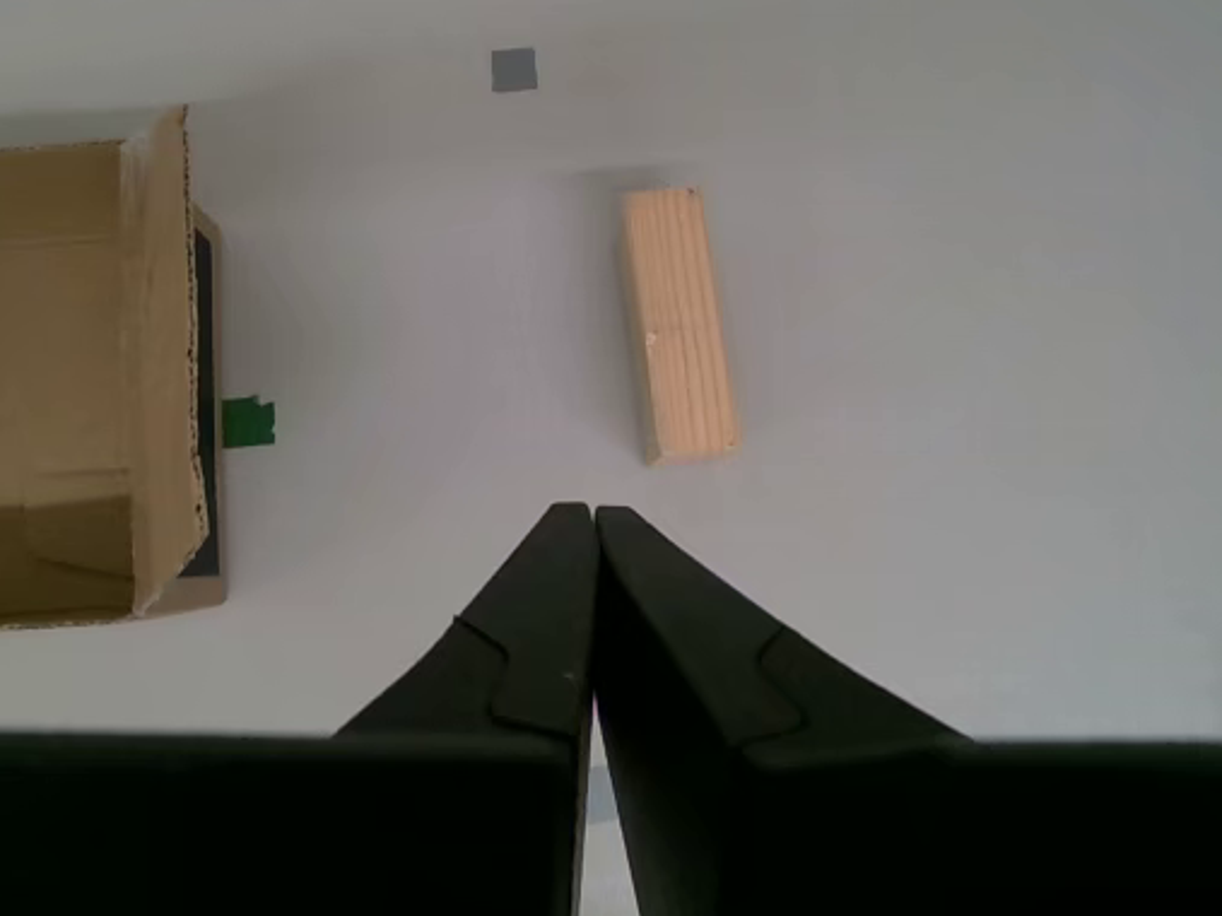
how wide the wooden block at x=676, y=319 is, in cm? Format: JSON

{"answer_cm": 4}

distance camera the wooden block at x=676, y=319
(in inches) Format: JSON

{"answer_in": 17}

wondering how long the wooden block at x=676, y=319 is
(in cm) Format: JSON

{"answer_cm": 12}

